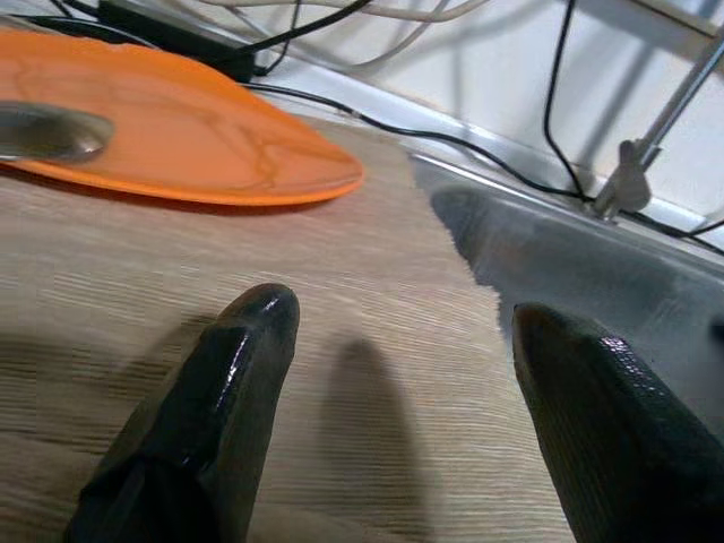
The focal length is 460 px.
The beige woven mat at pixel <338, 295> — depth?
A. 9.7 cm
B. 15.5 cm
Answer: B
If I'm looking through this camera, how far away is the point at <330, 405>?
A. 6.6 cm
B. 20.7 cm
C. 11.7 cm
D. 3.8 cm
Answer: C
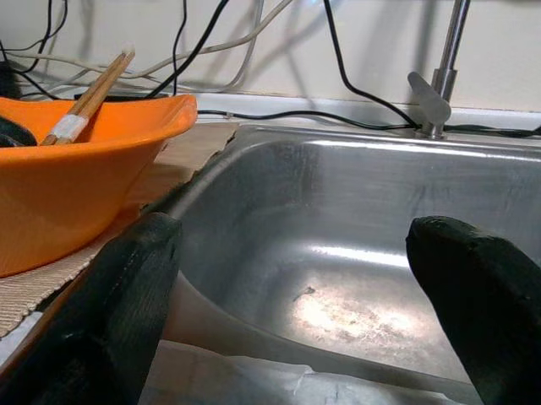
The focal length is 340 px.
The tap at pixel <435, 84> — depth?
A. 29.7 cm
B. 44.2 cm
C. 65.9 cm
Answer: B
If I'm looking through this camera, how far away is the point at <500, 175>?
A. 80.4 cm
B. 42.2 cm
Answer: B
